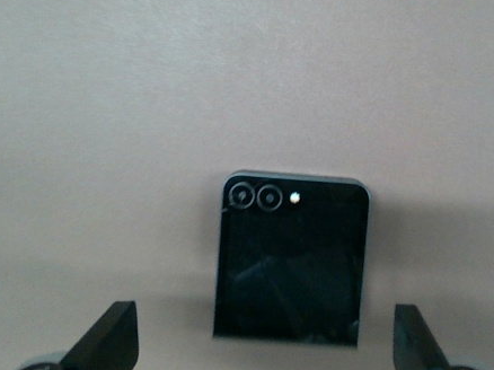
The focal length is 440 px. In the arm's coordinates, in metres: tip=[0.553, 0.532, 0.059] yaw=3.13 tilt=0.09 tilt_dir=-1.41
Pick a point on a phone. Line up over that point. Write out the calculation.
Phone: at (291, 255)
Going straight down, the gripper lands at: (277, 272)
Gap right in the picture ≈ 0.008 m
Gap up in the picture ≈ 0.008 m
Picture right, in the arm's axes = (cos(yaw), sin(yaw)) = (cos(3.13), sin(3.13)) = (-1.000, 0.012)
Picture up, in the arm's axes = (-sin(yaw), cos(yaw)) = (-0.012, -1.000)
Move = gap right × picture right + gap up × picture up = 0.008 × (-1.000, 0.012) + 0.008 × (-0.012, -1.000) = (-0.008, -0.008) m
New position = tip + move = (0.553, 0.532) + (-0.008, -0.008) = (0.545, 0.524) m
Distance to move = √((-0.008)² + (-0.008)²) = 0.011 m
Lined up before moving (within 0.02 m)? 0.011 < 0.02, so yes
